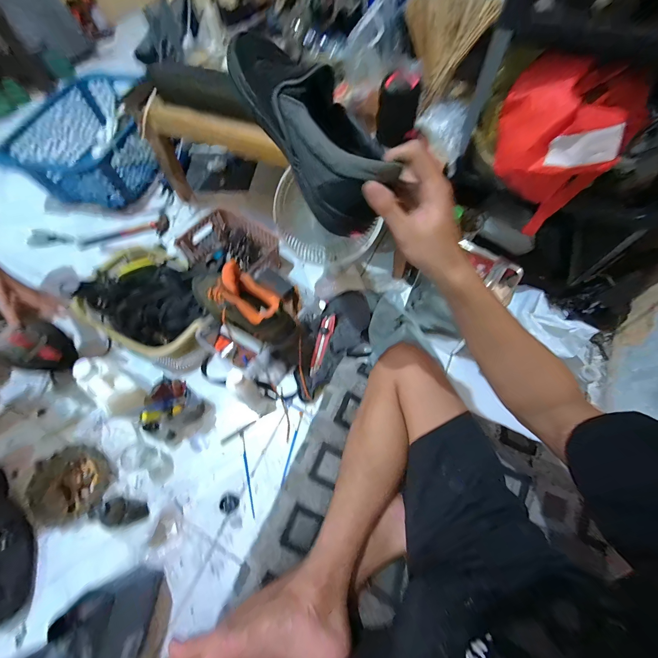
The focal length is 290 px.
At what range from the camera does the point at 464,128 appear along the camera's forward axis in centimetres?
54.0

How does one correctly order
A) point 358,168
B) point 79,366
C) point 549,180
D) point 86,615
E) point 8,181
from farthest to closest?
point 8,181 > point 79,366 > point 549,180 > point 86,615 > point 358,168

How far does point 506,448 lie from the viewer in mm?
567

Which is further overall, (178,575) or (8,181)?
(8,181)

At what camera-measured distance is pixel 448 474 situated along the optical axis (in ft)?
1.51

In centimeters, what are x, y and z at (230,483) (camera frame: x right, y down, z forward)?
(-20.3, 31.9, 60.2)

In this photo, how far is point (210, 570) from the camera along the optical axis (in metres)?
0.54

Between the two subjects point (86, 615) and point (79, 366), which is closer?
point (86, 615)

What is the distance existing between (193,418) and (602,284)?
100.1 centimetres

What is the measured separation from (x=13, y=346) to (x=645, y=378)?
3.916 ft

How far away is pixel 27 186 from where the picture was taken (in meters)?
1.01

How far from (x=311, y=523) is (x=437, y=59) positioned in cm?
88.6

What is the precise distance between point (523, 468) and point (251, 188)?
108.0 cm

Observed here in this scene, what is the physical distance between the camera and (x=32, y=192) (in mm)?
1004

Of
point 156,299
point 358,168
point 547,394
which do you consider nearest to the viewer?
point 358,168

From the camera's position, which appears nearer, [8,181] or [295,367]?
[295,367]

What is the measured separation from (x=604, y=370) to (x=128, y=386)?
1.05 meters

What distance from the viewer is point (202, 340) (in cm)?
65.0

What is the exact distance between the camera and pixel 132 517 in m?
0.53

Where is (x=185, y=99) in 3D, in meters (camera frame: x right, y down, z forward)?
(-0.355, -0.564, 0.718)

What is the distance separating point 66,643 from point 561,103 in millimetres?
988

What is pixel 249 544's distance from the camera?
551mm

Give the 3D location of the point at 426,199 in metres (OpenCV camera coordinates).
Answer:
(0.094, -0.124, 0.281)
